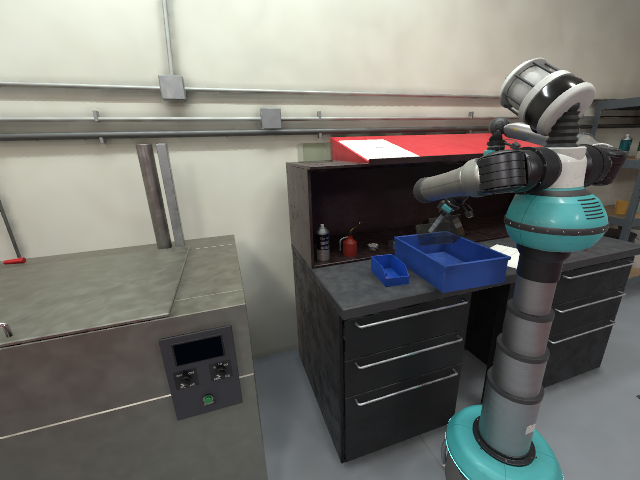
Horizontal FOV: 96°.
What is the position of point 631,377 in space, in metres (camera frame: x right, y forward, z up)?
(1.930, 1.801, -0.852)

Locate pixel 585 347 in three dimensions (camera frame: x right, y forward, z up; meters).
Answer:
(1.589, 1.740, -0.643)

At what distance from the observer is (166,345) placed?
83.1cm

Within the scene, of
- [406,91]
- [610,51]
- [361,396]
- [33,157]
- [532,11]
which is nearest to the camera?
[361,396]

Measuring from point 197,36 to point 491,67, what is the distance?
1.900m

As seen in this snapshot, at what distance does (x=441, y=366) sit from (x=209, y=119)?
170.7 cm

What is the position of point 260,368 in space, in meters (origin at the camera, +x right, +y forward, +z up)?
(-0.405, 1.981, -0.876)

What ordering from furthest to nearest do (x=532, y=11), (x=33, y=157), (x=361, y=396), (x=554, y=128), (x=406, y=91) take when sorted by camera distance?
(x=532, y=11)
(x=406, y=91)
(x=33, y=157)
(x=361, y=396)
(x=554, y=128)

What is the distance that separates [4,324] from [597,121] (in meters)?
3.695

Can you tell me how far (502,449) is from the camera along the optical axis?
3.205ft

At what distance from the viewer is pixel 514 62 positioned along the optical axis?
2067mm

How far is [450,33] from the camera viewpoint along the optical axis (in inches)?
73.20

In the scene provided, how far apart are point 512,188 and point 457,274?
542 millimetres

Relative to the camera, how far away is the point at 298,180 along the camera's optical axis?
1.463m

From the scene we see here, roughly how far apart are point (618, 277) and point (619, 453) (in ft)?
2.894

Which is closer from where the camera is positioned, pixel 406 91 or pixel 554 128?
pixel 554 128

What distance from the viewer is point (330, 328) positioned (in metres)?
1.255

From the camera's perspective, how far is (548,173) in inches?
27.52

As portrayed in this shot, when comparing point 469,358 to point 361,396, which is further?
point 469,358

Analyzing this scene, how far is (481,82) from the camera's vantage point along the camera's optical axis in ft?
6.655

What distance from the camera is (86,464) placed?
864mm

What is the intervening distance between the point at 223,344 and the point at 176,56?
142.0 cm

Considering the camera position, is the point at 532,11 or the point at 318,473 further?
the point at 532,11
